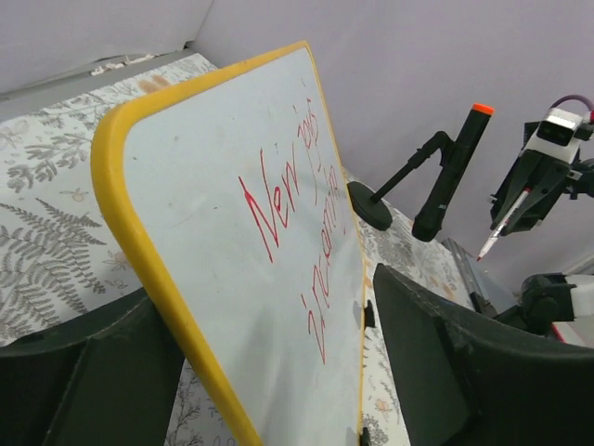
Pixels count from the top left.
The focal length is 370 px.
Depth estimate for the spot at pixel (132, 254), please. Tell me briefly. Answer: That's 96 millimeters.
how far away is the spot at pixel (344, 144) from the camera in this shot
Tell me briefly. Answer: 816 millimeters or so.
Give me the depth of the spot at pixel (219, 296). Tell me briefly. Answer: 125 millimeters, roughly.
